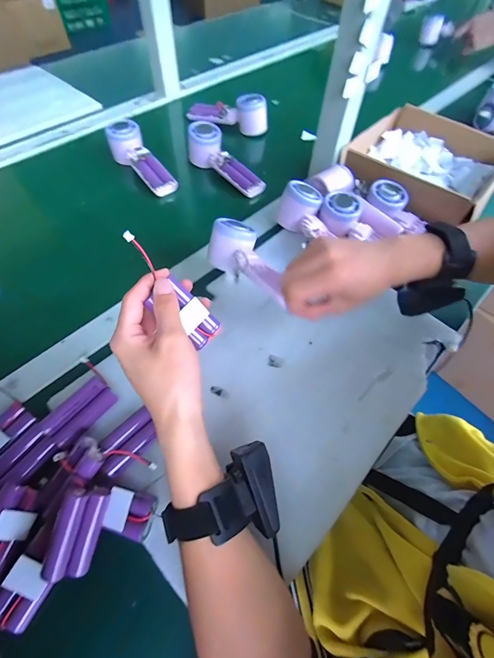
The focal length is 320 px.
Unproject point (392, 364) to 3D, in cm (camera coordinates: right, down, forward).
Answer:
(17.1, 4.2, 38.2)

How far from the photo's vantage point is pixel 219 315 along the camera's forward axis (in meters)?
0.409

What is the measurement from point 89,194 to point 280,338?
65.0 centimetres

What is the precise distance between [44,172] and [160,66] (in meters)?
0.335

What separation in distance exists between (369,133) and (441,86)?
71.8 cm

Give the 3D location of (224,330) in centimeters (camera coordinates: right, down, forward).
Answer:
(-2.8, 0.2, 40.2)

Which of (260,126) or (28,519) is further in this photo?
(260,126)

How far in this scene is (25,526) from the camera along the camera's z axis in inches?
10.95

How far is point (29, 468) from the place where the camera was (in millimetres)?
294

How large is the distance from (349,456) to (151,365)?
217 mm

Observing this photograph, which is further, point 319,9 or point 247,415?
point 319,9

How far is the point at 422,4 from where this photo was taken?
3.870 ft

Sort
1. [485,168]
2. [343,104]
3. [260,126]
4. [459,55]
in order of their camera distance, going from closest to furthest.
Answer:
[343,104] < [485,168] < [260,126] < [459,55]

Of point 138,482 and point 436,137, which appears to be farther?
point 436,137

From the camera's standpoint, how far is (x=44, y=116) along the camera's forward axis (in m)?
0.643

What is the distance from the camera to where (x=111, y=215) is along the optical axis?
2.650 feet

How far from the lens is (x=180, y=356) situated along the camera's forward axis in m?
0.243

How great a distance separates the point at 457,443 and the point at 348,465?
25.3cm

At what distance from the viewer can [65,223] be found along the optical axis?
2.551 feet

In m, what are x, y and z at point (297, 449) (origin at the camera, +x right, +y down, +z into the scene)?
(0.052, 0.124, 0.333)

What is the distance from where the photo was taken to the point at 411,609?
34.3 cm

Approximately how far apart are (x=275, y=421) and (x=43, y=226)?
0.734m

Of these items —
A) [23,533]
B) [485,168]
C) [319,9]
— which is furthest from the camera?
[319,9]
